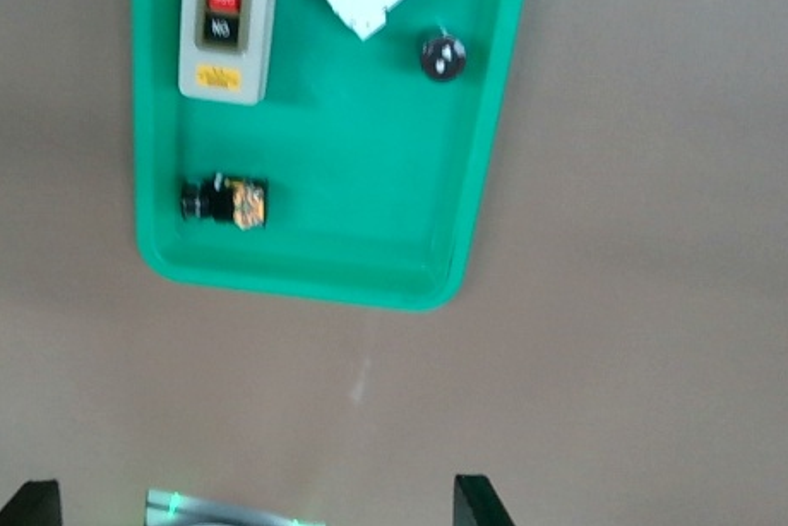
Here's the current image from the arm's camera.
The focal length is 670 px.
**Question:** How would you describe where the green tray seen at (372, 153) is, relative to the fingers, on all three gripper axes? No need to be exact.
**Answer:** Right 2 inches; up 4 inches; forward 14 inches

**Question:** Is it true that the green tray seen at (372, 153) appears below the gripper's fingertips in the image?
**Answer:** No

